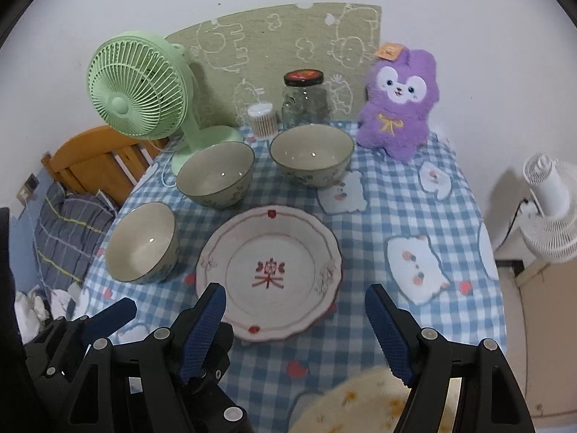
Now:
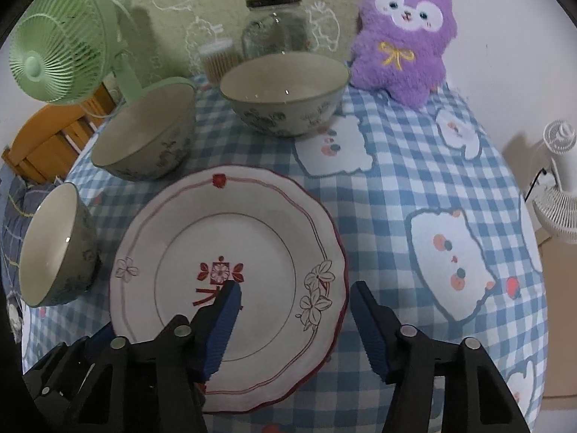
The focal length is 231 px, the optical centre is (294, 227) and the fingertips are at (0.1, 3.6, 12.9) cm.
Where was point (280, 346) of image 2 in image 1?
[305, 305]
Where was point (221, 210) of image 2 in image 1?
[272, 231]
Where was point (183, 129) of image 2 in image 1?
[248, 179]
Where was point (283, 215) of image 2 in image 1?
[309, 236]
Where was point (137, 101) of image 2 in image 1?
[208, 150]
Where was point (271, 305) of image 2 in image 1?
[300, 285]
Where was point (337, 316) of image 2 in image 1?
[336, 287]
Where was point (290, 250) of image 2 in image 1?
[313, 255]
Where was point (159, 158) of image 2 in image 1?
[233, 196]
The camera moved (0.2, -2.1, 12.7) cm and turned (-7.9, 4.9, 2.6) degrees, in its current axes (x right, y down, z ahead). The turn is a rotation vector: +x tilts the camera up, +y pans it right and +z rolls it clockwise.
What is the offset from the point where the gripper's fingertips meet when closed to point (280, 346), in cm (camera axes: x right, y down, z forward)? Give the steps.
Same point in image 1: (305, 305)
Lens distortion: too large to triangulate
Depth by eye ≈ 12.7 cm
Right of the camera ≈ -0.9 cm
Down from the camera ≈ 7.3 cm
Offset = (right, down, depth) - fingertips = (-0.9, 7.3, 12.7) - (0.1, 3.6, 12.9) = (-1.0, 3.7, -0.2) cm
Is that point where the fingertips would close? no
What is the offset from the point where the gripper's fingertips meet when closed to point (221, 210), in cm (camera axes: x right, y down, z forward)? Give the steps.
Same point in image 1: (272, 231)
Lens distortion: too large to triangulate
Depth by eye ≈ 18.1 cm
Right of the camera ≈ -6.0 cm
Down from the camera ≈ -1.4 cm
Offset = (right, down, depth) - fingertips = (-6.0, -1.4, 18.1) - (0.1, 3.6, 12.9) = (-6.1, -5.0, 5.2) cm
Is that point where the fingertips would close? no
